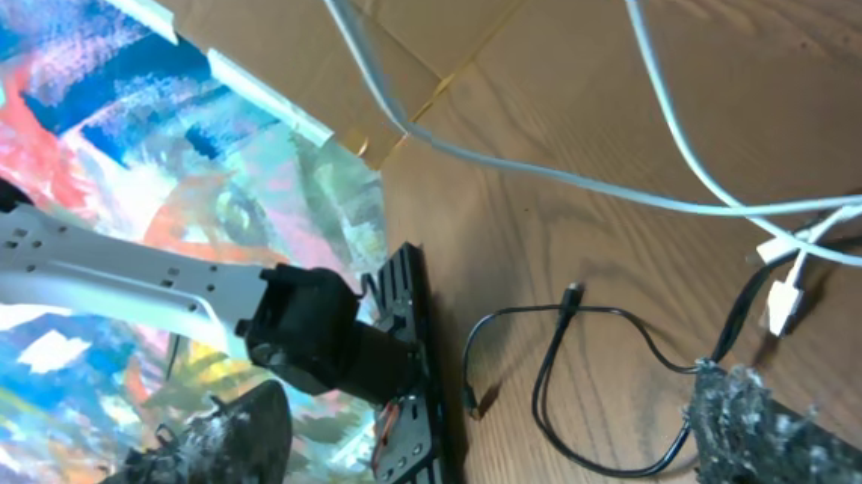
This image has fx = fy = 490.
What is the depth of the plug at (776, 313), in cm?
26.0
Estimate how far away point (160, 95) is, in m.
0.83
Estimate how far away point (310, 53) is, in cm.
80.9
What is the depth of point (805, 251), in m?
0.26
